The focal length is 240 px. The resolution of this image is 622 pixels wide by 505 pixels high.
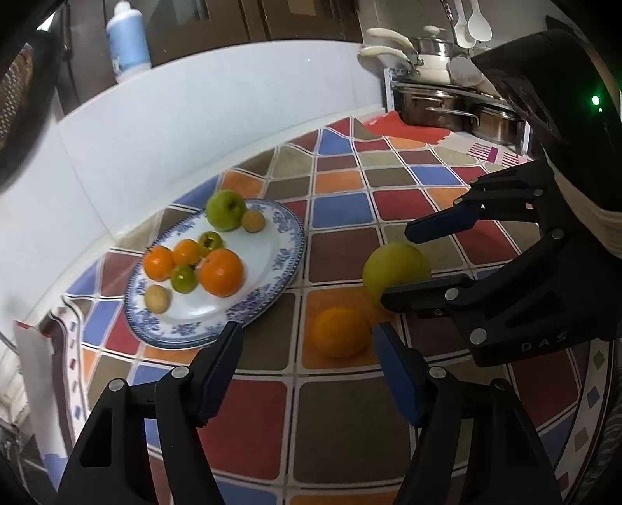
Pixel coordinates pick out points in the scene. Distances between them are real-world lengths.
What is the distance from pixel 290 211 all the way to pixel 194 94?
24.1 cm

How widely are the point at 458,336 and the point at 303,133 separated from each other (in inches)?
16.76

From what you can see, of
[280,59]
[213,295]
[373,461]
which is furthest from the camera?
[280,59]

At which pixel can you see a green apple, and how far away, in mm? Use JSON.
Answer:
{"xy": [226, 210], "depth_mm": 256}

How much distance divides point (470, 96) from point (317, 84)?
1.327 ft

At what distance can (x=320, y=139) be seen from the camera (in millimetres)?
416

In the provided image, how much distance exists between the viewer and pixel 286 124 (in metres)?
0.396

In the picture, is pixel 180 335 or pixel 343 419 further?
pixel 180 335

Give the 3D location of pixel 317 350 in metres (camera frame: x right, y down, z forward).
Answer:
(0.007, 0.059, 0.157)

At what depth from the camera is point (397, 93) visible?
49.1 cm

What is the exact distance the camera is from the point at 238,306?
0.607 ft

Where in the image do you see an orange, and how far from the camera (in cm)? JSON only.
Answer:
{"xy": [340, 332], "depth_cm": 13.7}

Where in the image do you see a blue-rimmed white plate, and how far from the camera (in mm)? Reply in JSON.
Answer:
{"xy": [288, 249], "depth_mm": 222}

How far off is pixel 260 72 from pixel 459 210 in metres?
0.386

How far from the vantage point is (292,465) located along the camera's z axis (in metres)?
0.102

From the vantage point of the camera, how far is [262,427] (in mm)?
122

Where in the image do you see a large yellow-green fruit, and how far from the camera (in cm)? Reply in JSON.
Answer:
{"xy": [397, 272], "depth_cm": 14.0}

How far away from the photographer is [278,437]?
0.116 meters

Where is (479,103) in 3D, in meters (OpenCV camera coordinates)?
(0.455, -0.427, 0.399)

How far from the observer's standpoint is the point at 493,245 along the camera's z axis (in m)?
0.192

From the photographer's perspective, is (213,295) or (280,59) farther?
(280,59)

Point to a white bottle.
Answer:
(128, 39)
